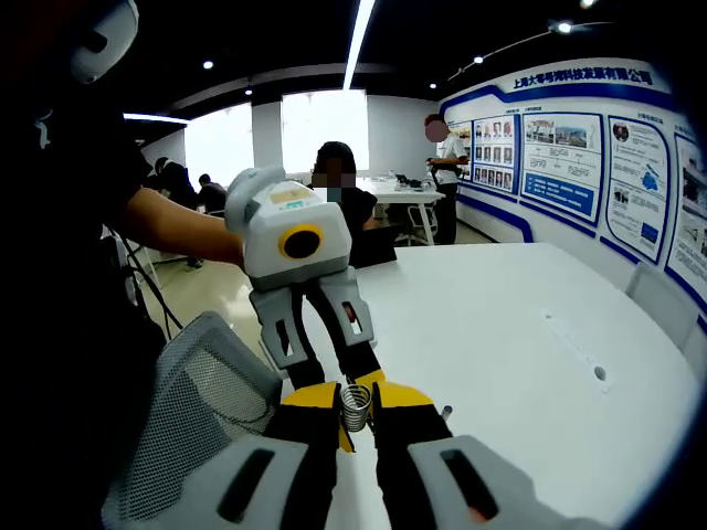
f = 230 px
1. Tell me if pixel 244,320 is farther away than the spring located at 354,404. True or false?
true
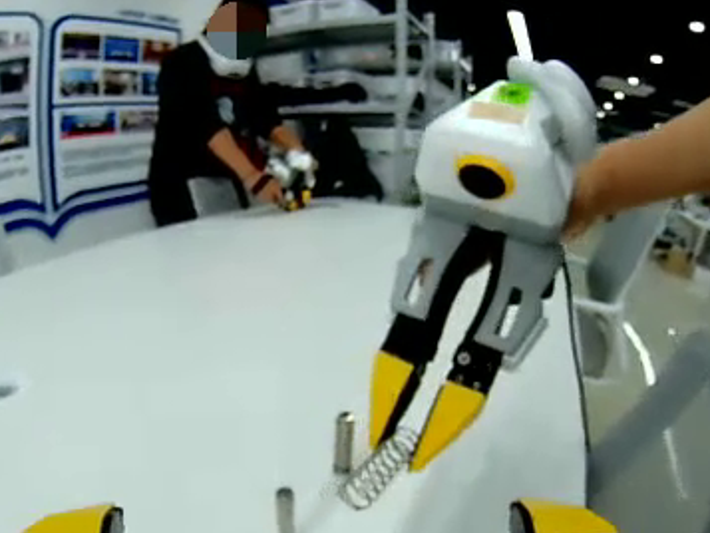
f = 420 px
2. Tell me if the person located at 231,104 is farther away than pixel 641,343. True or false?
false
